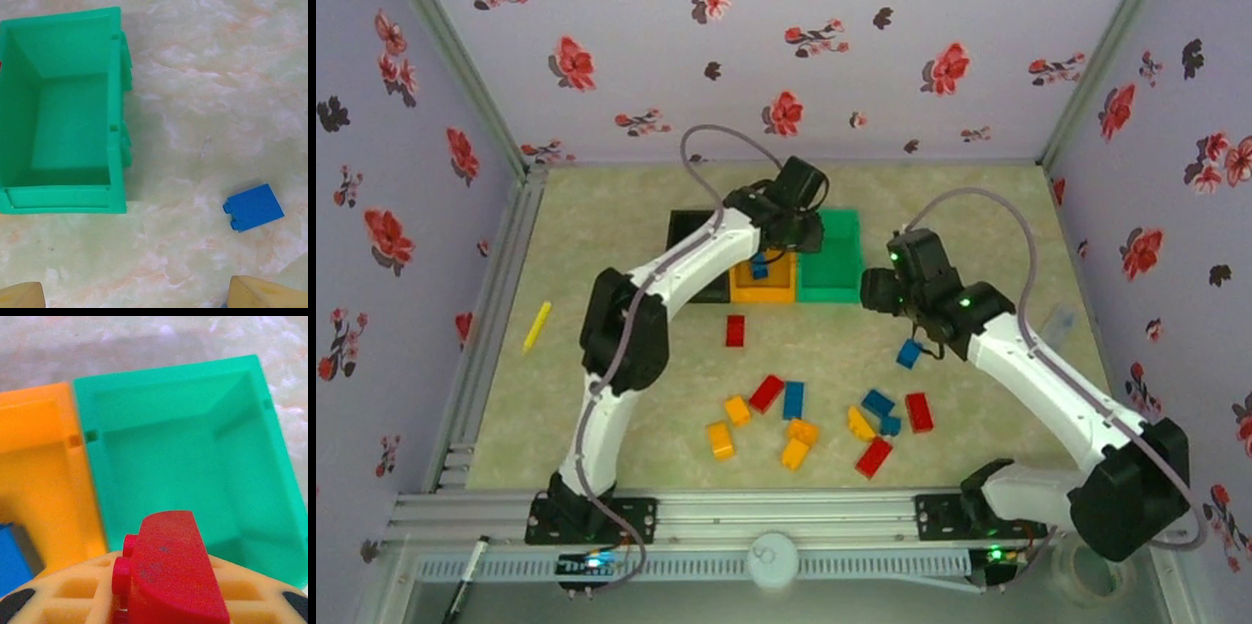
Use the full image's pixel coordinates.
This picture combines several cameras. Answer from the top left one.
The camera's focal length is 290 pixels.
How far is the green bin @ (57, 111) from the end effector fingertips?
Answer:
About 0.272 metres.
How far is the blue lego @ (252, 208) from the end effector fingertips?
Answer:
About 0.191 metres.
